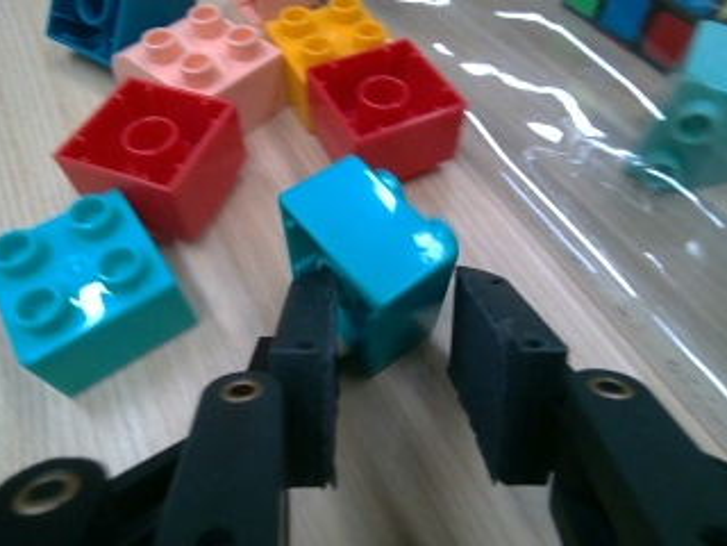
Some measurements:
The brick at (369, 255) — depth? Reply in plain English.
Answer: The distance between the lens and the brick at (369, 255) is 8.0 centimeters.
When you look at this photo, can you tell me which of the two, the surface at (110, 249) or the surface at (623, 219), is positioned farther away from the camera that took it? Reply in plain English.
Answer: Of the surface at (110, 249) and the surface at (623, 219), the one with the larger depth is the surface at (623, 219).
Looking at this photo, what's the depth of the surface at (596, 192)? Reply in plain English.
Answer: From the viewpoint of this photo, the surface at (596, 192) is 13.9 centimeters away.
distance camera the surface at (655, 133)
Reply in plain English.
Answer: Along the camera's viewing axis, the surface at (655, 133) is 12.8 centimeters out.
Is the surface at (121, 328) less than 5 centimeters out from the lens?
Answer: No
For this image, determine the depth of the surface at (407, 485). Reply in plain English.
Answer: Relative to the camera, the surface at (407, 485) sits at a depth of 9.7 centimeters.
What's the camera depth reading for the surface at (566, 506)? Reply in plain English.
Answer: The surface at (566, 506) lies at roughly 6.7 centimeters from the camera.
